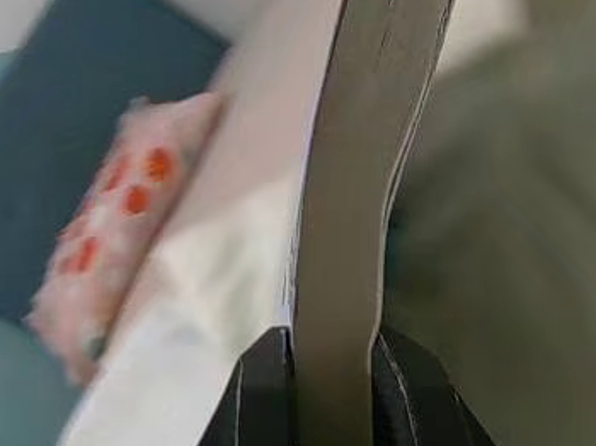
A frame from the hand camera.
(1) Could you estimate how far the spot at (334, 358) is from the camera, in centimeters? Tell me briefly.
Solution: Estimated at 8.9cm.
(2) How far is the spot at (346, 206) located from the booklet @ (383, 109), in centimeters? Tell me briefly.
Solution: approx 1.5cm
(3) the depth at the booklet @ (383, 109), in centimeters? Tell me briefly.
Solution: Approximately 9.6cm.
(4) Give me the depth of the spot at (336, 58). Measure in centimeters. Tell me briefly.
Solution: It's 9.5cm away.
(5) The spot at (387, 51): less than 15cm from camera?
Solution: Yes
